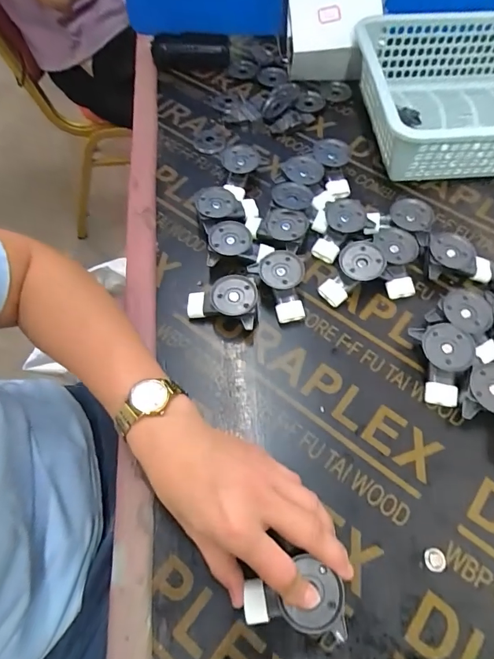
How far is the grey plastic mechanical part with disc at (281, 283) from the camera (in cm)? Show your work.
Opposite edges: (280, 250), (280, 324)
Actual size ≈ 7.2 cm
Size in the image = 324 - 250 = 74 px
Focal length ≈ 400 px
Distance from the camera = focal length * actual size / size in the image = 400 * 7.2 / 74 = 38.9 cm
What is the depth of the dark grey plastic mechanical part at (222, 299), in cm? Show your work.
Opposite edges: (187, 303), (258, 303)
Actual size ≈ 6.8 cm
Size in the image = 258 - 187 = 71 px
Distance from the camera = focal length * actual size / size in the image = 400 * 6.8 / 71 = 38.3 cm
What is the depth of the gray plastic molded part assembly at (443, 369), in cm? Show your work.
Opposite edges: (445, 322), (445, 407)
Actual size ≈ 7.4 cm
Size in the image = 407 - 322 = 85 px
Distance from the camera = focal length * actual size / size in the image = 400 * 7.4 / 85 = 34.8 cm
